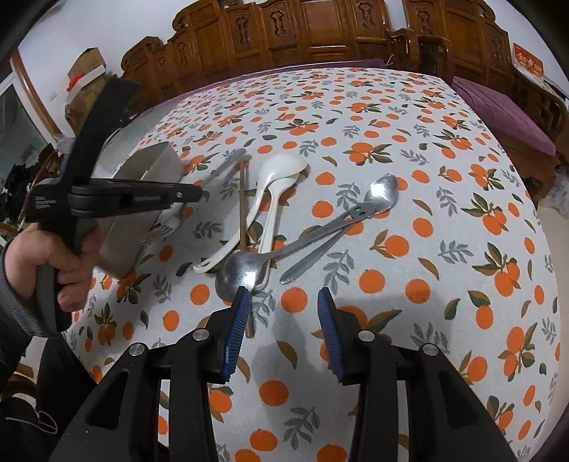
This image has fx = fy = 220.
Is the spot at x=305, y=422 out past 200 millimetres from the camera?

no

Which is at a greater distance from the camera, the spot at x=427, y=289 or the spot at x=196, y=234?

the spot at x=196, y=234

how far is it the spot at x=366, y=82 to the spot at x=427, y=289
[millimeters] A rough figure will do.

~454 millimetres

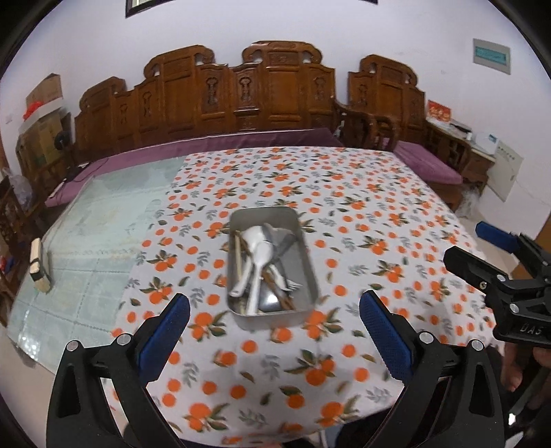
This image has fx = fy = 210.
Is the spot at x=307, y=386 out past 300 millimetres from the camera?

no

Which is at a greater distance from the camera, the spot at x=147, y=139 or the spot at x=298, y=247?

the spot at x=147, y=139

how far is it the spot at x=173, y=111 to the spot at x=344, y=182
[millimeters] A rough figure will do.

~1255 millimetres

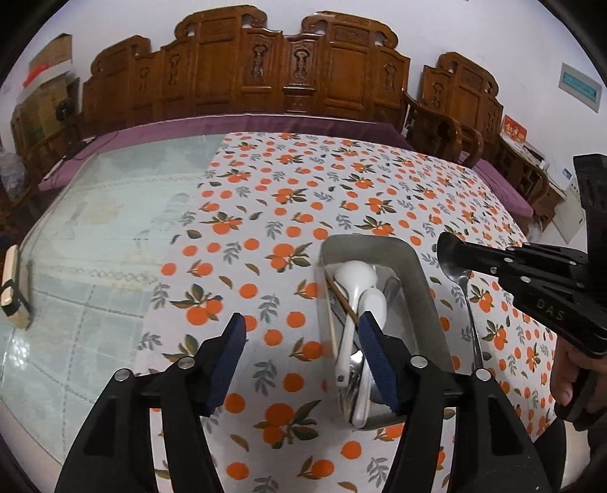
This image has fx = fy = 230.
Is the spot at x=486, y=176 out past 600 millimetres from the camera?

yes

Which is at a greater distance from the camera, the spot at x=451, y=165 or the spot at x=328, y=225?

the spot at x=451, y=165

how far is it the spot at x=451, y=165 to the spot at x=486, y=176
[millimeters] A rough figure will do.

~542 millimetres

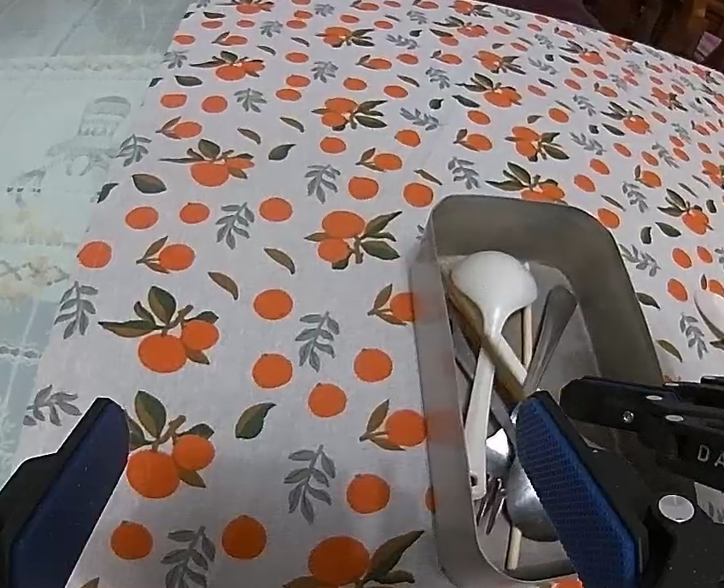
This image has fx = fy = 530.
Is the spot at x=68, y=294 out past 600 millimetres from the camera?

no

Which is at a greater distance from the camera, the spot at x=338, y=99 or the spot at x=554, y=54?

the spot at x=554, y=54

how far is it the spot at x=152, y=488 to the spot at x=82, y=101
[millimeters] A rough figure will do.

~336 millimetres

